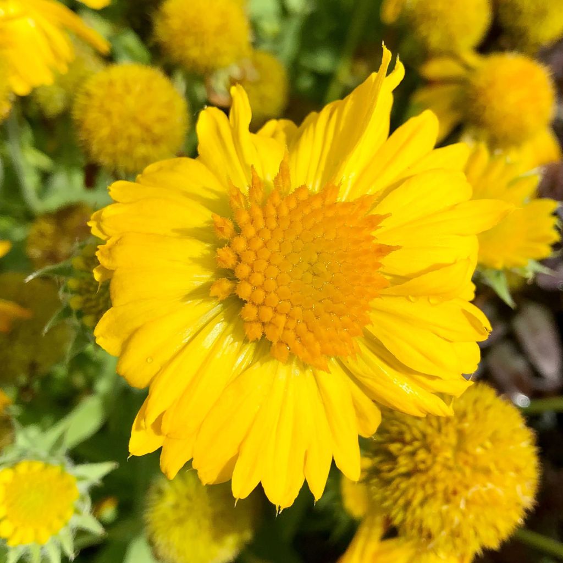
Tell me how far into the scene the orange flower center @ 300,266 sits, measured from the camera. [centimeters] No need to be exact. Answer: Approximately 15 cm
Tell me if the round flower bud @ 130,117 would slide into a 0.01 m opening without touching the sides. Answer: Nope
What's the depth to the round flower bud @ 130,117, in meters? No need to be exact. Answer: Approximately 0.18 m
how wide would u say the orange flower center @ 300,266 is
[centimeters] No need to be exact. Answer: Approximately 3 cm
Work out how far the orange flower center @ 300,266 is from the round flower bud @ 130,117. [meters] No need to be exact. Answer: Approximately 0.05 m
